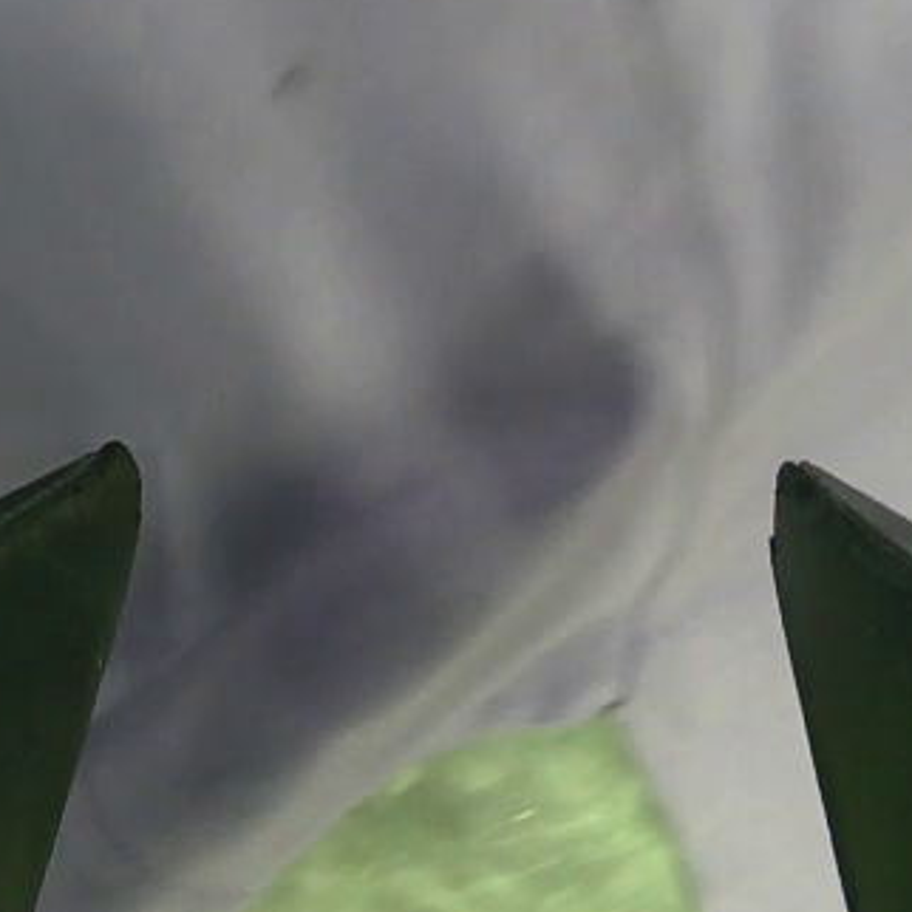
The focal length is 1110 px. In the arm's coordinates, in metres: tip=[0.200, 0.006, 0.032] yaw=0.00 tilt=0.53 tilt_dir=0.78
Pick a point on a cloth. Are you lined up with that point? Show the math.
Cloth: pixel (488, 114)
Going straight down, the gripper lands at: (392, 388)
Gap right in the picture: about 0.015 m
Gap up in the picture: about 0.042 m
Picture right, in the arm's axes = (cos(yaw), sin(yaw)) = (cos(0.00), sin(0.00)) = (1.000, 0.000)
Picture up, in the arm's axes = (-sin(yaw), cos(yaw)) = (0.000, 1.000)
Move = gap right * picture right + gap up * picture up = 0.015 * (1.000, 0.000) + 0.042 * (0.000, 1.000) = (0.015, 0.042) m
Goal = tip + move = (0.200, 0.006) + (0.015, 0.042) = (0.215, 0.048) m
Length of the move = sqrt(0.015^2 + 0.042^2) = 0.045 m
Lined up (within 0.02 m)? 0.045 >= 0.02, so no
